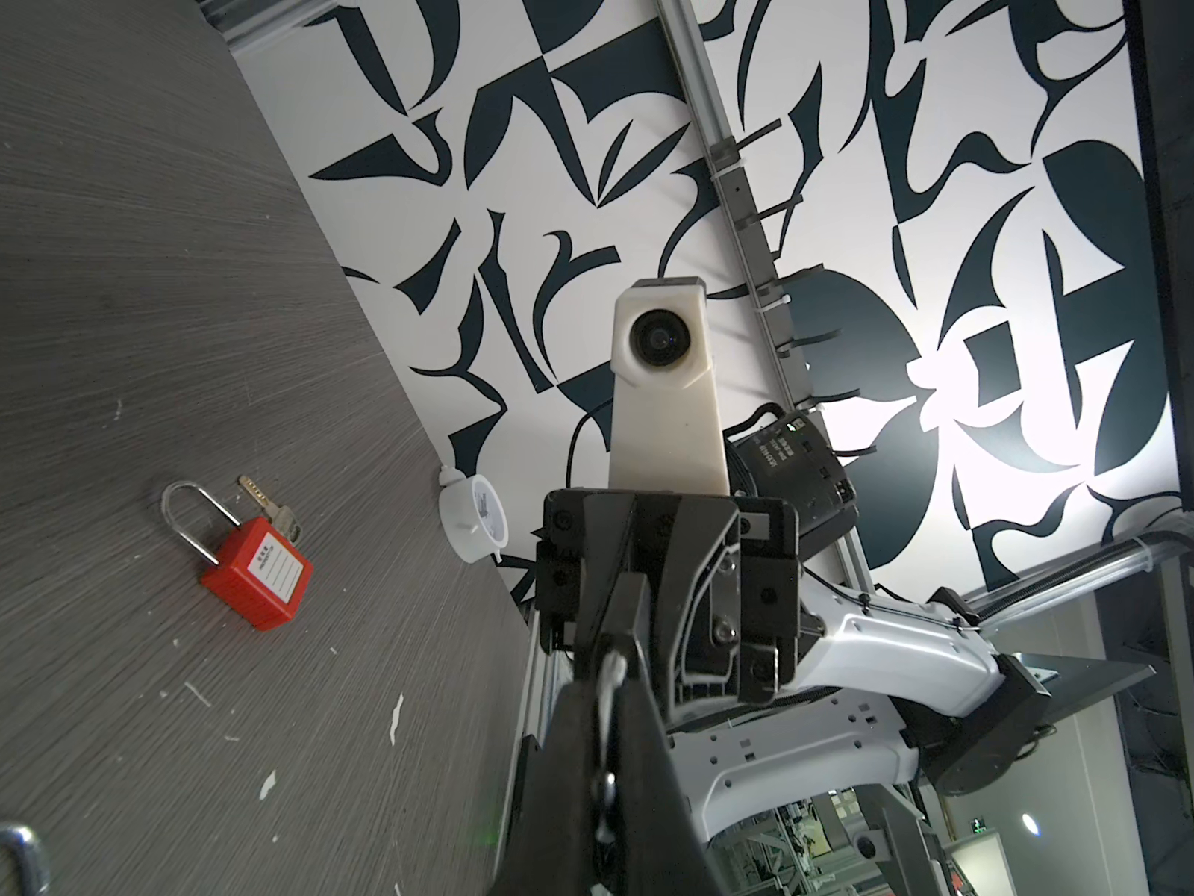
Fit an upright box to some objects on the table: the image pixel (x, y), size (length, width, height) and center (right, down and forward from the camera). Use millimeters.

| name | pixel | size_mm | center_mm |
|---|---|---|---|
| red padlock | [257, 571] | [85, 36, 21] | [-196, 52, 274] |

